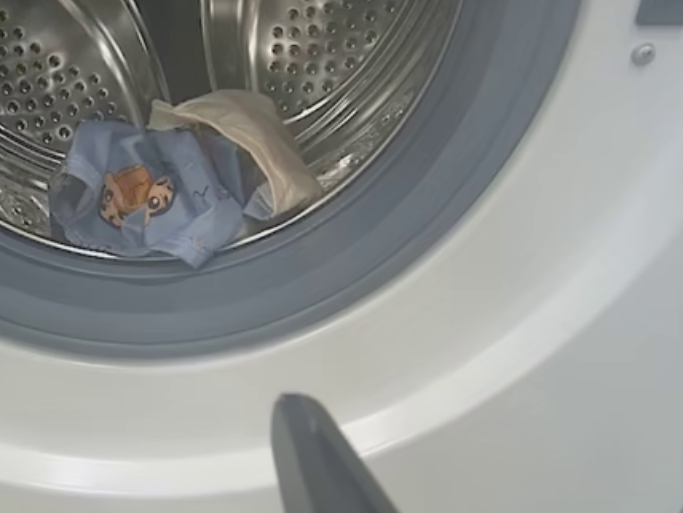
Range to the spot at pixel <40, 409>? I'd say 14.9 inches.
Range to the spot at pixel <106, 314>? I'd say 14.3 inches.
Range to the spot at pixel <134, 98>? I'd say 25.4 inches.
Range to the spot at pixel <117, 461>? I'd say 15.8 inches.
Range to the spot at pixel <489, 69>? I'd say 13.3 inches.
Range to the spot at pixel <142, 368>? I'd say 15.0 inches.
